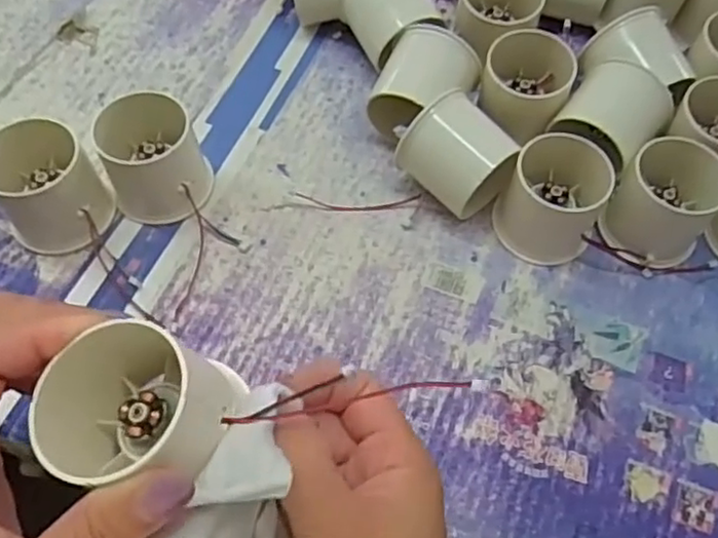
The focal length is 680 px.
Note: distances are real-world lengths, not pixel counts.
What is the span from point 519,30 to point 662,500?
26.6cm

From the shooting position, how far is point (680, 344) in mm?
359

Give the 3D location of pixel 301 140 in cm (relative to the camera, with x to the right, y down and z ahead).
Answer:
(-3.5, -7.9, 42.4)

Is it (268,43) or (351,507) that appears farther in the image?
(268,43)

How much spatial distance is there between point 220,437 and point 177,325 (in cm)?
15.0

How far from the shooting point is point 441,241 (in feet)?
1.277

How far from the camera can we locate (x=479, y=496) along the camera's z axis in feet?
1.038

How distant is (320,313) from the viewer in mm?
365

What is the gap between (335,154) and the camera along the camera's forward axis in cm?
41.8

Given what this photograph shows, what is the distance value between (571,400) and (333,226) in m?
0.161

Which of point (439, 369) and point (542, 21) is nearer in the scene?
point (439, 369)

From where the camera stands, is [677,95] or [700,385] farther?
[677,95]

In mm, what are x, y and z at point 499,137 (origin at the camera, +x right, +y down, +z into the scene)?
(76, -71, 367)

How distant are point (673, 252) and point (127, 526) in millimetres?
313

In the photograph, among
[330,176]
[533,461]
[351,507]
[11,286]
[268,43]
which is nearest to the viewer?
[351,507]

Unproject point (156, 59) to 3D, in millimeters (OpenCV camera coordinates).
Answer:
(-131, -136, 451)

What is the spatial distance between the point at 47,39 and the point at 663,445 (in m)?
0.445

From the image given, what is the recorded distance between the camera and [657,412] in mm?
341

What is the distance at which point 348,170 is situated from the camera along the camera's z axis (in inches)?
16.28

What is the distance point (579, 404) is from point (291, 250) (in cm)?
17.4

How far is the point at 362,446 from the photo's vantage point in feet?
0.832

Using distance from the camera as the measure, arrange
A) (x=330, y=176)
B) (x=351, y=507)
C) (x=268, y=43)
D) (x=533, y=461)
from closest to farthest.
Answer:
(x=351, y=507), (x=533, y=461), (x=330, y=176), (x=268, y=43)

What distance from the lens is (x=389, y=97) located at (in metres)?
0.385
